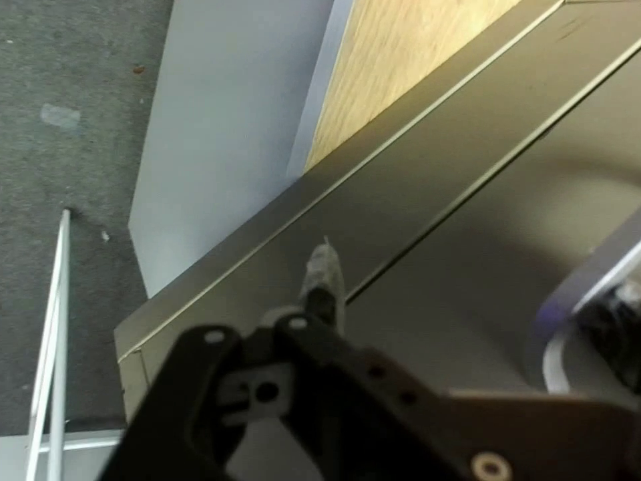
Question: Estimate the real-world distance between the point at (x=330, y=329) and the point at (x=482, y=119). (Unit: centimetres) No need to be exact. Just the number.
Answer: 19

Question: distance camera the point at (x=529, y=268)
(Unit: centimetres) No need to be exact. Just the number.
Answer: 18

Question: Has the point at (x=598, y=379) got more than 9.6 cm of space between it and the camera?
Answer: Yes

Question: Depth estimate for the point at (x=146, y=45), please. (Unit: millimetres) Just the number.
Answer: 972

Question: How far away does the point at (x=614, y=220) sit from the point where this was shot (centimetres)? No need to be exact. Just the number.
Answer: 18

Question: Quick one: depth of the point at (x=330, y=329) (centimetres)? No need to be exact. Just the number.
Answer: 12

